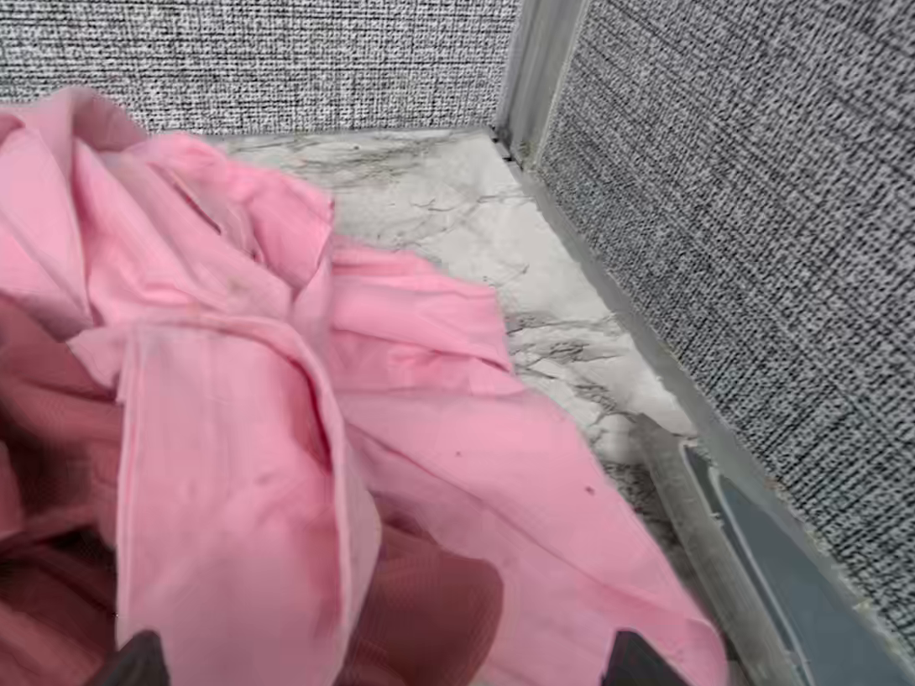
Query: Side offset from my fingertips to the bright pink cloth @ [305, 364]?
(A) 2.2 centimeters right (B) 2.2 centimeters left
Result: B
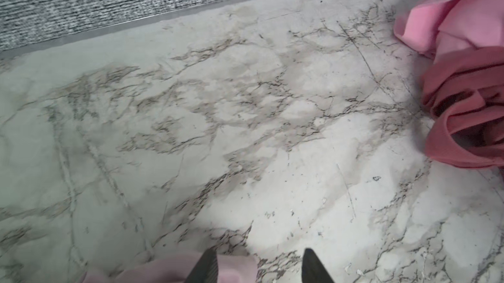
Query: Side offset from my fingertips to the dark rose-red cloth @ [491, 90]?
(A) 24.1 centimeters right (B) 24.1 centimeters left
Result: A
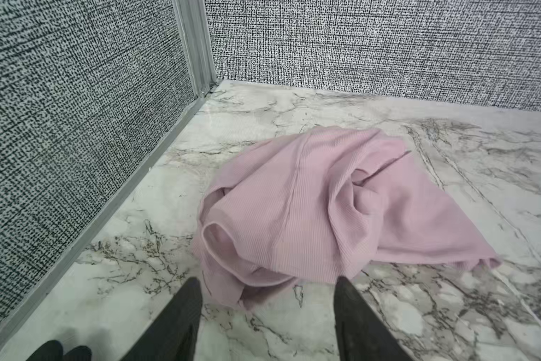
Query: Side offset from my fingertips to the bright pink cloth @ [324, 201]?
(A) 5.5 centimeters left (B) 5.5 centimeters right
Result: B
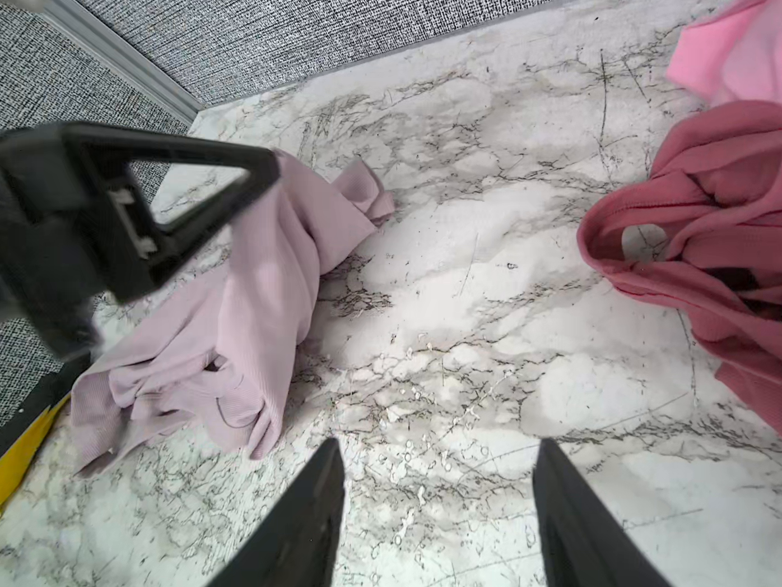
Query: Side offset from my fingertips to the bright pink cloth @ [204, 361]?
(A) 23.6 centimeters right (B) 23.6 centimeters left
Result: B
